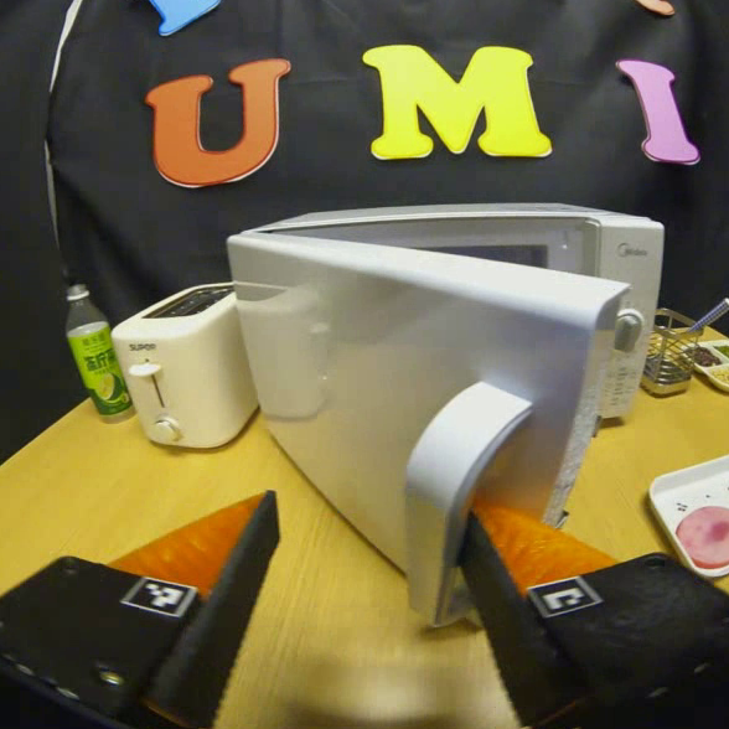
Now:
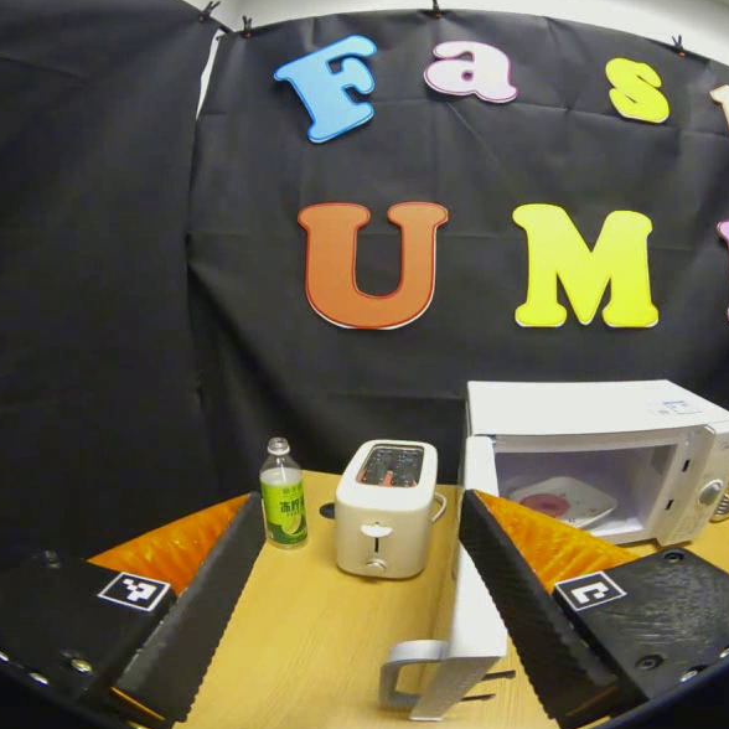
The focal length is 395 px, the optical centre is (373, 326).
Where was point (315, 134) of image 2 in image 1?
[164, 29]
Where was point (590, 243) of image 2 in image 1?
[456, 75]
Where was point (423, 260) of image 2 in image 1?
[266, 109]
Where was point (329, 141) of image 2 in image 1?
[177, 32]
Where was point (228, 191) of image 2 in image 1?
[86, 94]
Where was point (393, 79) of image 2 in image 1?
out of view
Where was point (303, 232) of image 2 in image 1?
[150, 110]
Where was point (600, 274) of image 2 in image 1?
[471, 103]
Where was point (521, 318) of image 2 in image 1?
[378, 150]
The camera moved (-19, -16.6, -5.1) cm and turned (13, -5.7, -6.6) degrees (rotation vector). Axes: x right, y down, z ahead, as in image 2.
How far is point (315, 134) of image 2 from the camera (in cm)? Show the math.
Same point in image 1: (164, 29)
Lens distortion: too large to triangulate
Depth by eye ≈ 79.2 cm
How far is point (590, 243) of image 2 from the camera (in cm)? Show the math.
Same point in image 1: (456, 75)
Lens distortion: too large to triangulate
Depth by eye ≈ 74.5 cm
